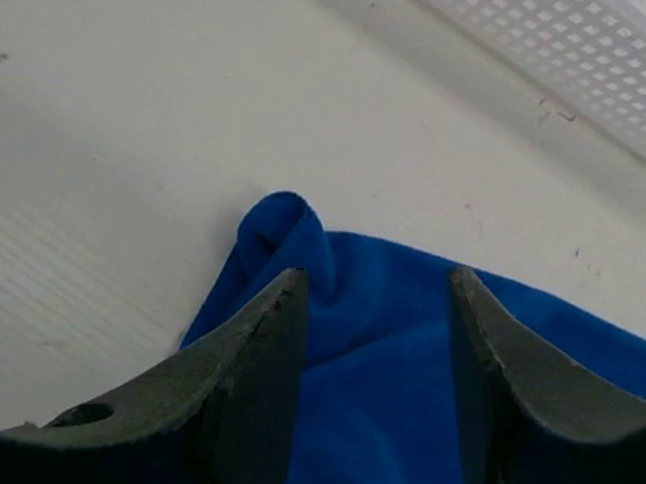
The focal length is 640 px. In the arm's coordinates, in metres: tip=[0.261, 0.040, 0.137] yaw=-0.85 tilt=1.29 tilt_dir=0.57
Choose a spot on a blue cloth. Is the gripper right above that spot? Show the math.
Blue cloth: pixel (376, 468)
Where the gripper would land: (231, 348)
Gap right in the image: about 0.060 m
Gap up in the image: about -0.045 m
Image right, in the arm's axes = (cos(yaw), sin(yaw)) = (cos(-0.85), sin(-0.85)) = (0.660, -0.751)
Image up, in the arm's axes = (-sin(yaw), cos(yaw)) = (0.751, 0.660)
Move = gap right * image right + gap up * image up = 0.060 * (0.660, -0.751) + (-0.045) * (0.751, 0.660) = (0.006, -0.075) m
Target = tip + move = (0.261, 0.040) + (0.006, -0.075) = (0.267, -0.035) m
Distance to move = sqrt(0.006^2 + (-0.075)^2) = 0.075 m
Lined up (within 0.02 m)? 0.075 >= 0.02, so no
